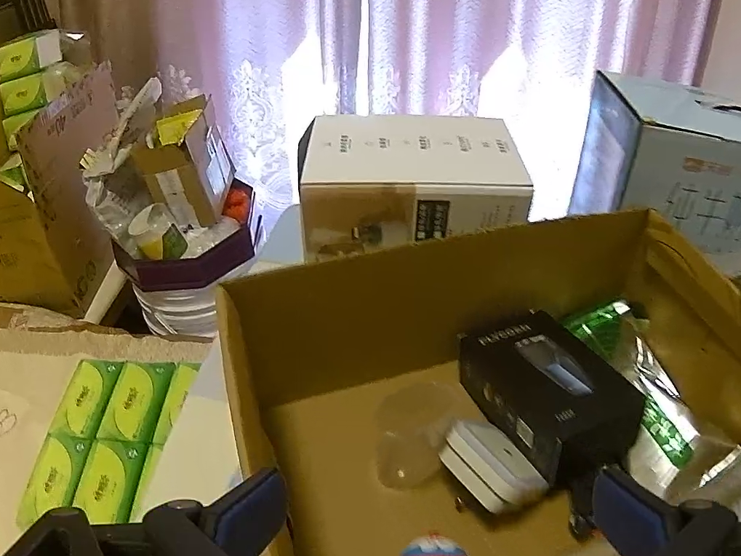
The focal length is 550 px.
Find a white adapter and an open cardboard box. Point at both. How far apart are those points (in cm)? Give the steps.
White adapter: pixel (492, 471), depth ~ 32.0 cm
Open cardboard box: pixel (339, 319), depth ~ 35.9 cm
Difference in the image plane ~ 13.6 cm
Depth difference = 35.9 - 32.0 = 3.9 cm
Straight-line distance = sqrt(difference in the image plane**2 + depth difference**2) = sqrt(13.6**2 + 3.9**2) = 14.1 cm
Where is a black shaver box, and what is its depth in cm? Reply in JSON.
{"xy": [547, 391], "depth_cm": 35.5}
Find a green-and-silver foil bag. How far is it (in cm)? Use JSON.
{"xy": [659, 406], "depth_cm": 37.6}
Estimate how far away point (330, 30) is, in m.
1.111
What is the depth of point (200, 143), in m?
0.819
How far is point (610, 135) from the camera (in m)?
0.412
